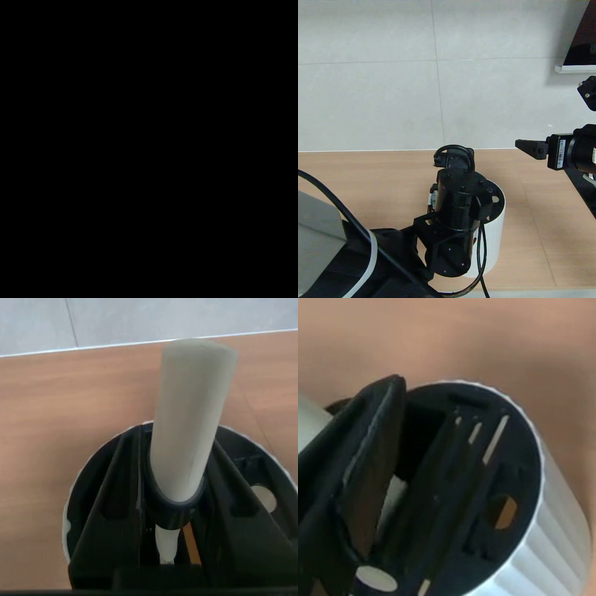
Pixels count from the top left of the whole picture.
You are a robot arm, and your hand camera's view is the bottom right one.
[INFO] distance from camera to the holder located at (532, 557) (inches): 11.1
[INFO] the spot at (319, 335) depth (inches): 28.8
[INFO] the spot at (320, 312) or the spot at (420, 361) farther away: spot at (320, 312)
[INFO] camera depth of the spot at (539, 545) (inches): 11.1
